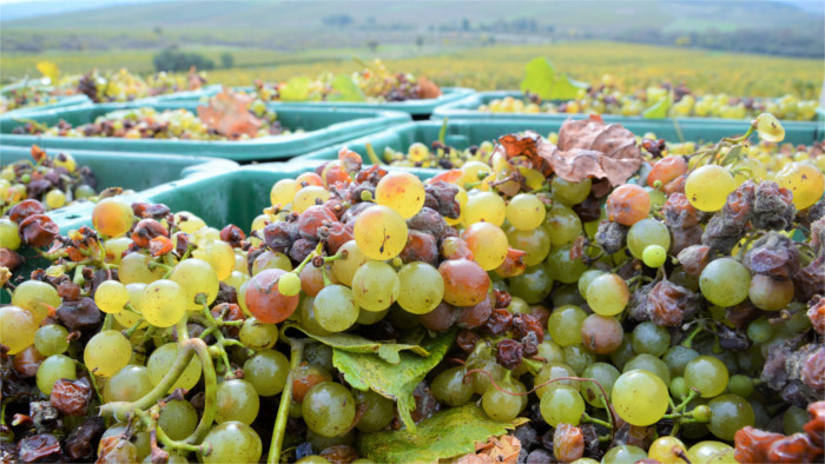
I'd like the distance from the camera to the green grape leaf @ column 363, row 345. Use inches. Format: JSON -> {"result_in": 8.3}
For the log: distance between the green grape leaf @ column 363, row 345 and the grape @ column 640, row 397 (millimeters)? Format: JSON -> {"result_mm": 84}
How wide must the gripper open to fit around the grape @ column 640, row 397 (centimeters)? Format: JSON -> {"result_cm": 1.7}
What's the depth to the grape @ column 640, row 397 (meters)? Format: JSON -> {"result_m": 0.216}
